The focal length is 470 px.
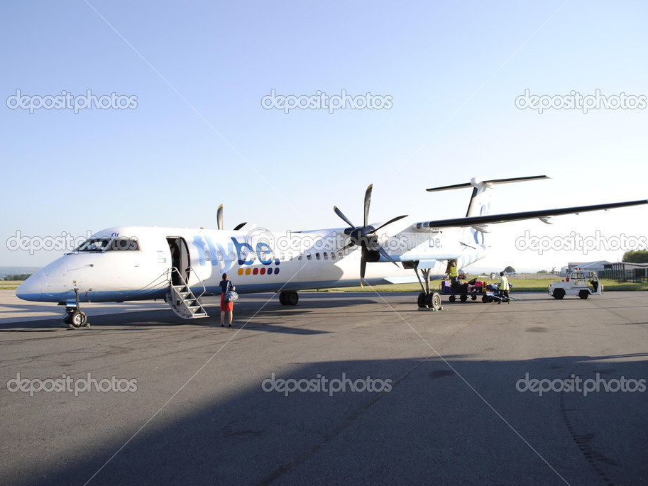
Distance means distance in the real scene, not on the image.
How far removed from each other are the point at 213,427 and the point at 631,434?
14.4ft

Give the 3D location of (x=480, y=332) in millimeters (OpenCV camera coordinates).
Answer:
(4247, 2426, 12566)

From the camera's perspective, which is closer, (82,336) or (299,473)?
(299,473)

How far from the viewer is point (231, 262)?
669 inches

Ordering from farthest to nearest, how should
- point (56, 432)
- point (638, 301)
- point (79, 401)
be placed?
1. point (638, 301)
2. point (79, 401)
3. point (56, 432)

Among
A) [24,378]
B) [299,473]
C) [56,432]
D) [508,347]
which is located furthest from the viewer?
[508,347]

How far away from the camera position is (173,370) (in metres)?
8.12

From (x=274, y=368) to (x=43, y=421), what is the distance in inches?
145

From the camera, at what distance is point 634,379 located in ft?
22.9

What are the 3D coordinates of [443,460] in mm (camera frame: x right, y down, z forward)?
(1072, 1948, 4149)

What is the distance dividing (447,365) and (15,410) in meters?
6.50

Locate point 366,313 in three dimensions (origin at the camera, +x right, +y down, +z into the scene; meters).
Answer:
(1.72, 2.84, 18.74)

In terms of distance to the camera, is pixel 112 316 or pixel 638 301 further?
pixel 638 301

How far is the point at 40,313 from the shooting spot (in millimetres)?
20985

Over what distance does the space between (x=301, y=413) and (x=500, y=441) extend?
2.28 m

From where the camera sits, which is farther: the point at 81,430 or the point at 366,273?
the point at 366,273

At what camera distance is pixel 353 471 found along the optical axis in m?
3.95

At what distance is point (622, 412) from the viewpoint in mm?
5466

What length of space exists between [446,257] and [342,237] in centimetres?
491

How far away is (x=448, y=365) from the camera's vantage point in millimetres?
8228

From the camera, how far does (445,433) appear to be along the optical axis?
4859 millimetres

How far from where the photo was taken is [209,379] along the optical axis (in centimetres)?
739

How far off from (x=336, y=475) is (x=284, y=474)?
0.43m
